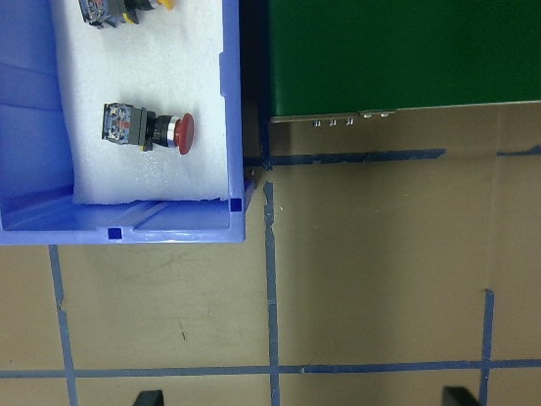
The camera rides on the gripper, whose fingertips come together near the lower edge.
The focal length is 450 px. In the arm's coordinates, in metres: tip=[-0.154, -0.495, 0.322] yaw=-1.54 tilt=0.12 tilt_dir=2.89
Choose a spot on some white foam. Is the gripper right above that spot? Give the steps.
White foam: at (157, 66)
Going straight down, the gripper lands at: (286, 223)
Error right in the image ≈ -0.122 m
Error up in the image ≈ 0.157 m
Image right, in the arm's axes = (cos(yaw), sin(yaw)) = (cos(-1.54), sin(-1.54)) = (0.031, -1.000)
Image up, in the arm's axes = (-sin(yaw), cos(yaw)) = (1.000, 0.031)
Move = error right × image right + error up × image up = -0.122 × (0.031, -1.000) + 0.157 × (1.000, 0.031) = (0.153, 0.127) m
New position = tip + move = (-0.154, -0.495) + (0.153, 0.127) = (-0.001, -0.368) m
Distance to move = √(0.153² + 0.127²) = 0.199 m
Lined up (within 0.02 m)? 0.199 ≥ 0.02, so no
